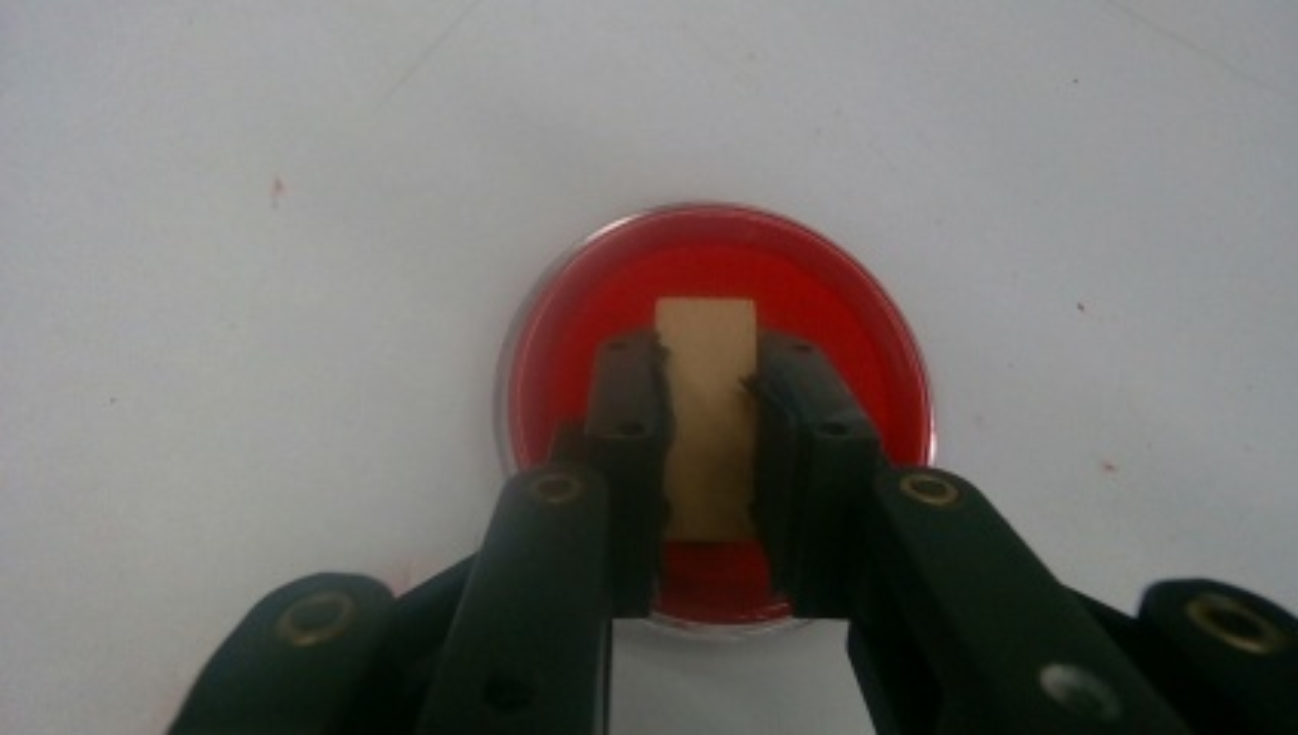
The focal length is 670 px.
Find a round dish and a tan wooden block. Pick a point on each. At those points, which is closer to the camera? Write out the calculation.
Round dish: pixel (858, 329), depth ≈ 12.6 cm
Tan wooden block: pixel (705, 405), depth ≈ 9.5 cm
Depths: 9.5 < 12.6
Closer: tan wooden block
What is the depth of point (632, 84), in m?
0.152
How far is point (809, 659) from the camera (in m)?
0.122
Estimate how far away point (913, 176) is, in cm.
15.3
